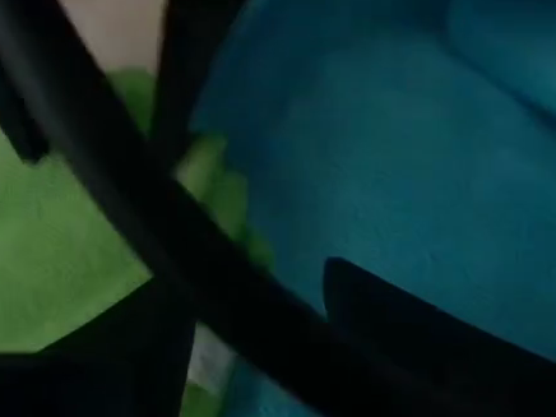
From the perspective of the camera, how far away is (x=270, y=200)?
0.134 meters

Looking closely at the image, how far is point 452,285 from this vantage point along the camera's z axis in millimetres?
114

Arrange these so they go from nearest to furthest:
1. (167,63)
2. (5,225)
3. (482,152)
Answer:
(167,63) → (482,152) → (5,225)

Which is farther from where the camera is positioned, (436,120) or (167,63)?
(436,120)

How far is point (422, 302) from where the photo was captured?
0.082 meters

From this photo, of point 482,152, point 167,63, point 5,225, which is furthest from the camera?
point 5,225

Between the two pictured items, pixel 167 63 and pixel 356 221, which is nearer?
pixel 167 63

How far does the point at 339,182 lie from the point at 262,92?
0.041 metres

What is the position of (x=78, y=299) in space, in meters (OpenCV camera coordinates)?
(-0.068, 0.031, 0.133)

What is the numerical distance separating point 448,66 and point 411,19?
0.019 meters

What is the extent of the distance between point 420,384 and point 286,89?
0.097 m

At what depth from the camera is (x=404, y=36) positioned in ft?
0.413

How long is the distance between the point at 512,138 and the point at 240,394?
10.6 cm

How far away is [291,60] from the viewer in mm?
136

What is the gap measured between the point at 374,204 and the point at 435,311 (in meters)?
0.049

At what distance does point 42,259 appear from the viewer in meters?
0.137

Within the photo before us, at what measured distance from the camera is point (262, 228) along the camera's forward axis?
0.134 m

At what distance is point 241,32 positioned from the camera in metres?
0.141

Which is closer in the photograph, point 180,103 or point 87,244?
point 180,103

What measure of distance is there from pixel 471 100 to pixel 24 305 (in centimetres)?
15.5

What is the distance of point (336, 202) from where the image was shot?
0.415 ft

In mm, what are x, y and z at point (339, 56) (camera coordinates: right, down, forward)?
(19, -47, 132)

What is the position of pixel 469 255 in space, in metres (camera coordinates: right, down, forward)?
(0.050, 0.012, 0.114)
